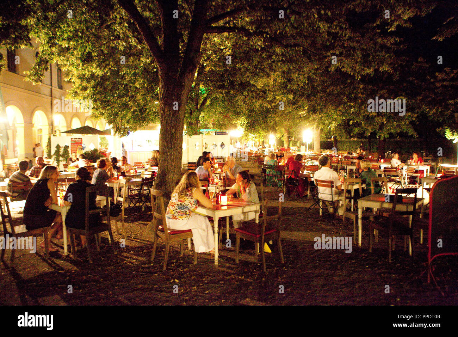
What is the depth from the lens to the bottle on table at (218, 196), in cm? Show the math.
Edge pixels: (219, 187), (216, 204)
Physical span across the view ≈ 30.1 cm
Span in the image = √((219 − 216)² + (204 − 187)²) = 17 px
Focal length ≈ 320 px
Depth = focal length × physical span ÷ span in the image = 320 × 30.1 ÷ 17 = 566.6 cm
